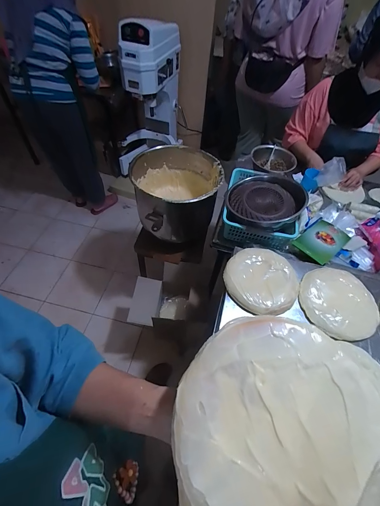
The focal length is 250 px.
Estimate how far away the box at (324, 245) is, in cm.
81.1
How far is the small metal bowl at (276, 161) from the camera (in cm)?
106.9
